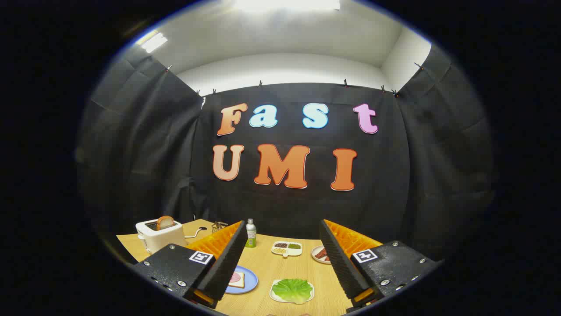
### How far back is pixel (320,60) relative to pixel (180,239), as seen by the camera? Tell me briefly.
The gap is 85.4 centimeters.

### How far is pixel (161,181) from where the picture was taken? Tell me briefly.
About 86.2 centimeters.

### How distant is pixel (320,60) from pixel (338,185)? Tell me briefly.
About 161.1 centimeters, straight-line.

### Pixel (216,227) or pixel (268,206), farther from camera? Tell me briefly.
Pixel (268,206), it's more distant.

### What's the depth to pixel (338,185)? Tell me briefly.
Its depth is about 88.1 centimeters.

